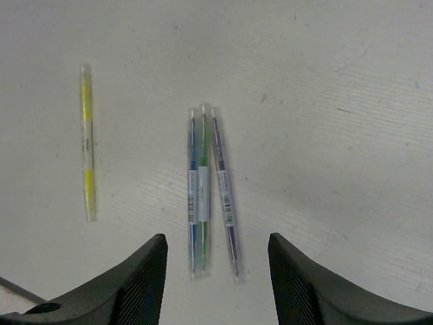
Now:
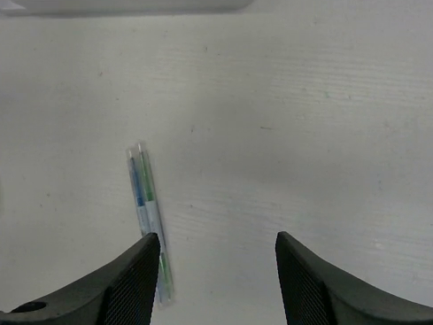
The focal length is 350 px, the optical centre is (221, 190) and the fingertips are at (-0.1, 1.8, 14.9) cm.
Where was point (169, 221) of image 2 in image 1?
[218, 190]
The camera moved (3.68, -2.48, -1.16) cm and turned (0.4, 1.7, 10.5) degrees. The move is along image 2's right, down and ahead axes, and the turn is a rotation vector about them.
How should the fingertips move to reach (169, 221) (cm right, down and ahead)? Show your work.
In image 1: (218, 190)
Lens distortion: small
Corrected for the turn = (218, 190) rotated by (-0.4, -1.7, -10.5) degrees = (208, 194)
Disparity in x = 208 - 169 = 39 px
Pixels from centre = 208 - 221 = -13 px
Depth = (focal length × move right - pixels from centre × move ahead) / disparity = (350 × 3.68 - (-13) × (-1.16)) / 39 = (1288 - 15.08) / 39 = 1272.92 / 39 = 32.6 cm
Right of the camera = (x - centre x) × depth / focal length = (169 - 221) × 32.6 / 350 = -4.8 cm
Down from the camera = (y - centre y) × depth / focal length = (221 - 190) × 32.6 / 350 = 2.9 cm
From the fingertips = (right, down, depth) - fingertips = (-4.8, 2.9, 32.6) - (-0.1, 1.8, 14.9) = (-4.7, 1.1, 17.7) cm
Between the fingers? no
